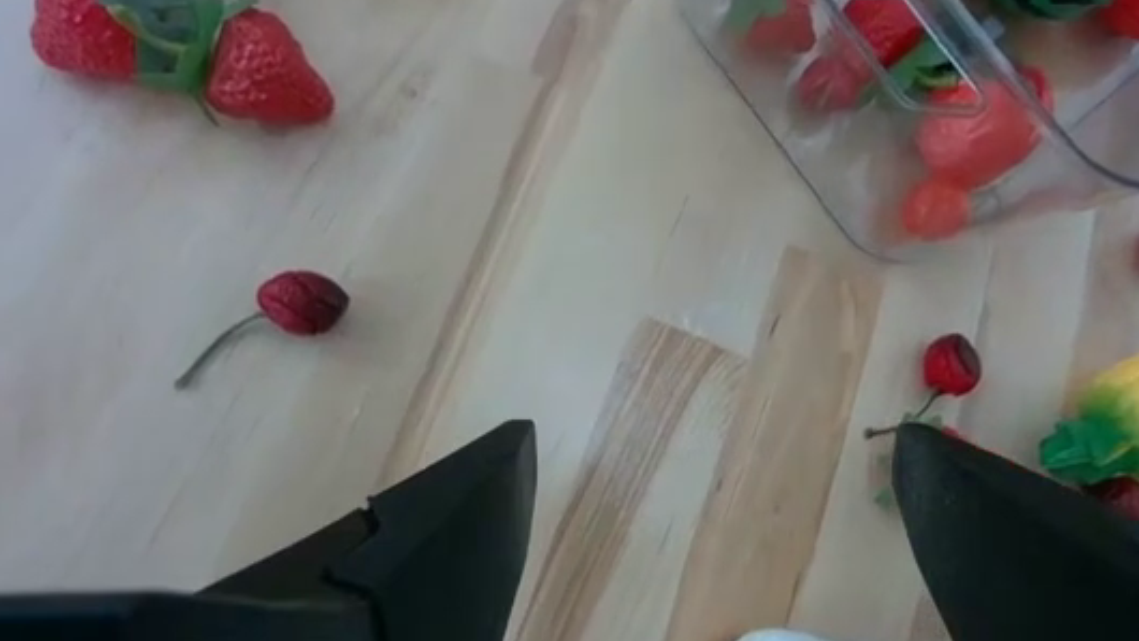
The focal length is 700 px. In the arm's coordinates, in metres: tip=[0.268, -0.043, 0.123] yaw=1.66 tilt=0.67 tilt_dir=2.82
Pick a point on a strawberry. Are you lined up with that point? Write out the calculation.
Strawberry: at (82, 44)
Where the gripper would land if it went straight down: (571, 485)
Offset right in the picture: about -0.144 m
Offset up in the picture: about 0.115 m
Picture right, in the arm's axes = (cos(yaw), sin(yaw)) = (cos(1.66), sin(1.66)) = (-0.089, 0.996)
Picture up, in the arm's axes = (-sin(yaw), cos(yaw)) = (-0.996, -0.089)
Move = offset right * picture right + offset up * picture up = -0.144 * (-0.089, 0.996) + 0.115 * (-0.996, -0.089) = (-0.102, -0.154) m
Goal = tip + move = (0.268, -0.043) + (-0.102, -0.154) = (0.166, -0.197) m
Length of the move = sqrt((-0.102)^2 + (-0.154)^2) = 0.185 m
Lined up (within 0.02 m)? 0.185 >= 0.02, so no
